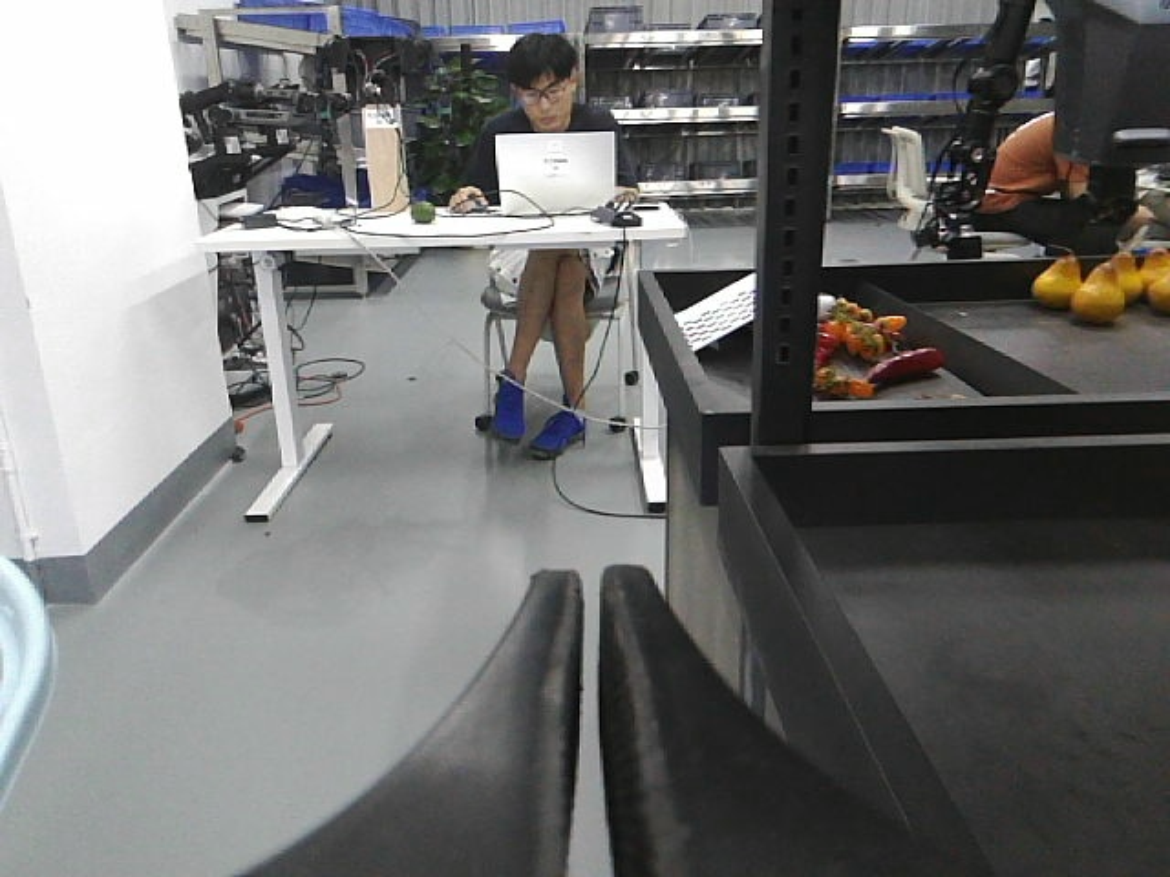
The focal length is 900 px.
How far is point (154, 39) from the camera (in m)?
2.522
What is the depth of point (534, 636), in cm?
9.7
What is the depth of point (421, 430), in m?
3.116
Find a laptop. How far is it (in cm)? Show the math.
Pixel: (554, 174)
Edges: (498, 175), (615, 171)
Size in pixels = sqrt((615 - 498)^2 + (175 - 171)^2) = 117 px
Real size: about 31.9 cm
Distance = focal length * real size / size in pixels = 900 * 31.9 / 117 = 245.4 cm
